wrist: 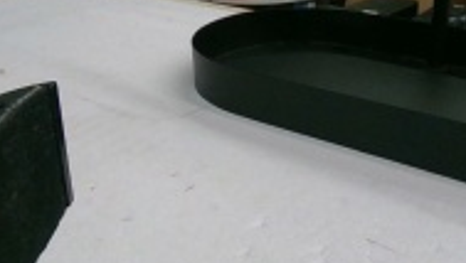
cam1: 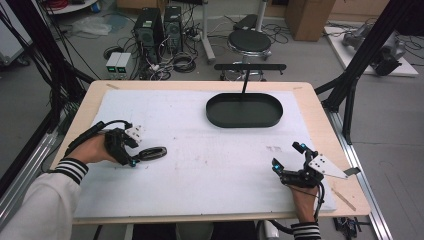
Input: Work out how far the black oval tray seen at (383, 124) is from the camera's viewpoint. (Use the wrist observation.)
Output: roughly 10.2 inches
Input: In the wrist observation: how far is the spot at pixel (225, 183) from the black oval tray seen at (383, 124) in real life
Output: roughly 3.2 inches
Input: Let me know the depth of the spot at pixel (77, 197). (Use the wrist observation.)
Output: roughly 9.7 inches
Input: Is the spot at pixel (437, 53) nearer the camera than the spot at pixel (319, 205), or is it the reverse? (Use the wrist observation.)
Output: the spot at pixel (319, 205)
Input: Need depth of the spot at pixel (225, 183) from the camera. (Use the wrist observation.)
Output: roughly 10.0 inches
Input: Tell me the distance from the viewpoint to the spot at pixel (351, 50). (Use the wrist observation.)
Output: roughly 16.6 inches
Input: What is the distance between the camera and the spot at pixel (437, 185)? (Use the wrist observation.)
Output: roughly 9.6 inches
